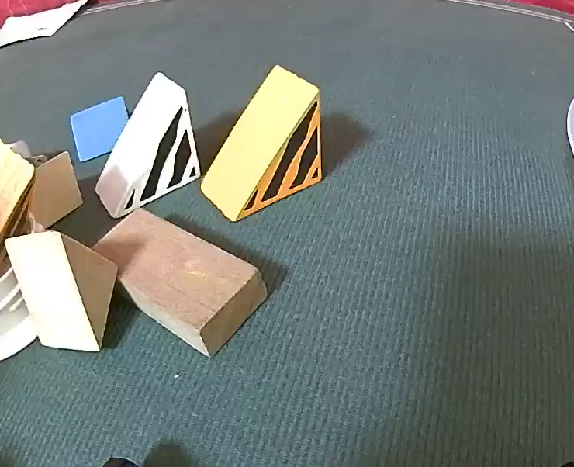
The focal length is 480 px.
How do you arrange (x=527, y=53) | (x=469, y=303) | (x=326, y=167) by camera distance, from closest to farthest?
(x=469, y=303) < (x=326, y=167) < (x=527, y=53)

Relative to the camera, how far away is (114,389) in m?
0.130

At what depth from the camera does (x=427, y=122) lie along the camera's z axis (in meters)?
0.227

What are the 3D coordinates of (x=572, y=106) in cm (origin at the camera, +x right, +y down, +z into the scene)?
(11.7, -5.9, 17.1)

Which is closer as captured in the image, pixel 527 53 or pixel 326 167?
pixel 326 167

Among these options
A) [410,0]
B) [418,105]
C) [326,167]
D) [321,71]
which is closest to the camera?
[326,167]

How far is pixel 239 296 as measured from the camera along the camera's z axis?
5.39 inches

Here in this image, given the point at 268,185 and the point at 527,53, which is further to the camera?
the point at 527,53

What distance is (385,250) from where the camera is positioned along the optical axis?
0.162 meters

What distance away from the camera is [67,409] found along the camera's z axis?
0.126 m

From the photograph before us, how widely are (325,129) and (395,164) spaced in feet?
0.140

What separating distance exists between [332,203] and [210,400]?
0.090 m

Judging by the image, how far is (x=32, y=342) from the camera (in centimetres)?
14.6

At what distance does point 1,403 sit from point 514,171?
0.221 metres

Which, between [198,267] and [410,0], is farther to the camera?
[410,0]

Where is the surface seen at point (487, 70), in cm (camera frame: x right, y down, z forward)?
(12.4, -11.1, 27.9)

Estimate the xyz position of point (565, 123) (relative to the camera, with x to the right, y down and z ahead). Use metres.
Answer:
(0.150, -0.068, 0.228)

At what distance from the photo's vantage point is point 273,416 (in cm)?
12.0

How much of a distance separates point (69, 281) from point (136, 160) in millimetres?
72

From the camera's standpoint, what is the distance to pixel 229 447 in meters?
0.114

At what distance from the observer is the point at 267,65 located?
0.290m

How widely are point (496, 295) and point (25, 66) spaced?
1.430 ft

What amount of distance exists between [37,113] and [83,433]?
0.811ft
